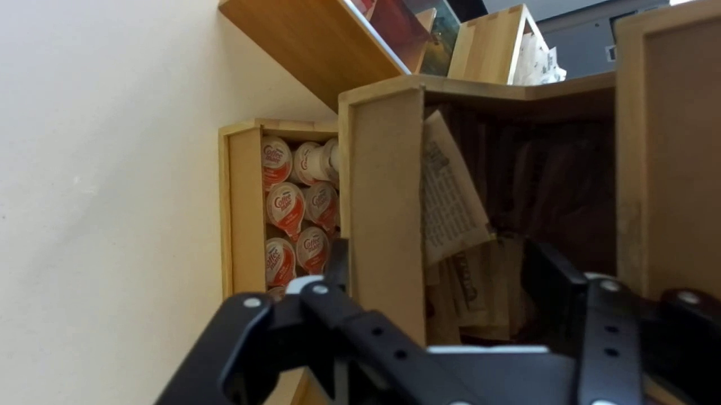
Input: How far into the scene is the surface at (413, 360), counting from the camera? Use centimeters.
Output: Depth: 8.4 centimeters.
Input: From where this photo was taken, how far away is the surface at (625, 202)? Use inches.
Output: 5.5 inches from the camera.
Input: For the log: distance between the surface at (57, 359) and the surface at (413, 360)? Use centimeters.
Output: I'd say 25.7 centimeters.
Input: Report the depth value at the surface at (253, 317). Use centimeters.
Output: About 10.6 centimeters.
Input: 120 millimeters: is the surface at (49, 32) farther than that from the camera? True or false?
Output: True
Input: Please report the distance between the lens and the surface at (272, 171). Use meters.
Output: Estimated at 0.317 meters.
